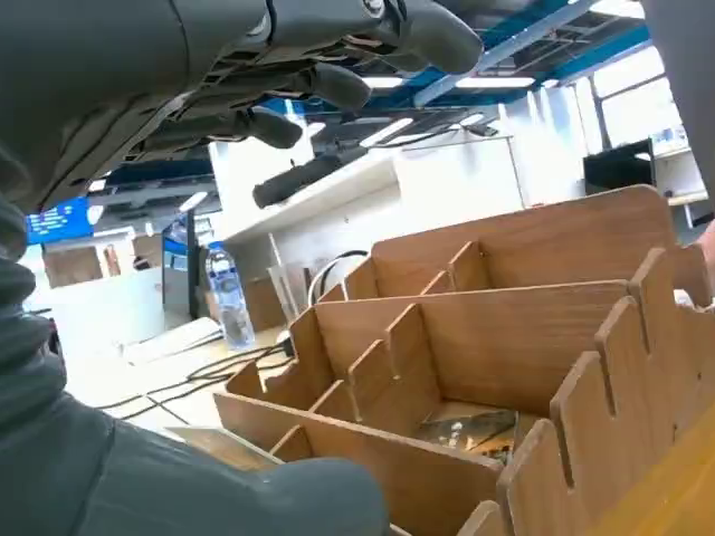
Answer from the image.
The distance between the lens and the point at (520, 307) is 18.8 cm.
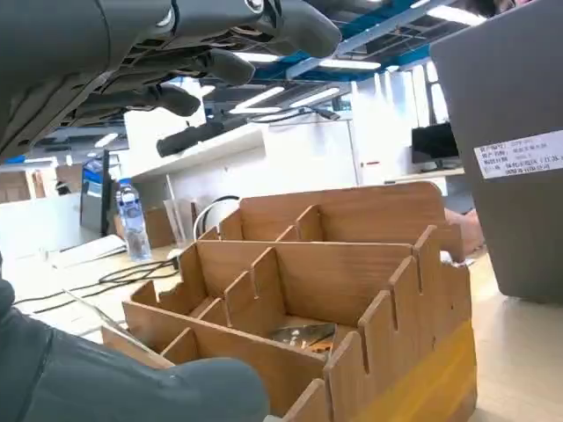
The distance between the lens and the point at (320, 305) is 25.7 cm.
